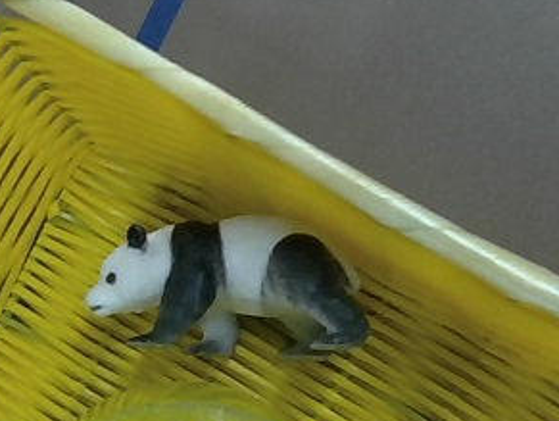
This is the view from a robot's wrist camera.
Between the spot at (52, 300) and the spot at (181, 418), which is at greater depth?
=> The spot at (52, 300).
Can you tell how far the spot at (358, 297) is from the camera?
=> 29.9 cm.
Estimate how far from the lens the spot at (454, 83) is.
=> 31.0 cm.
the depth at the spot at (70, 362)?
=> 31.1 cm.
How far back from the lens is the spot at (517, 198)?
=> 30.5 cm.
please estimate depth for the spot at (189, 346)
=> 29.3 cm.
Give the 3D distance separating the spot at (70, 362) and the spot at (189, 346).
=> 4.9 cm.
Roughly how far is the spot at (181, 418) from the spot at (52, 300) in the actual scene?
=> 9.0 cm.
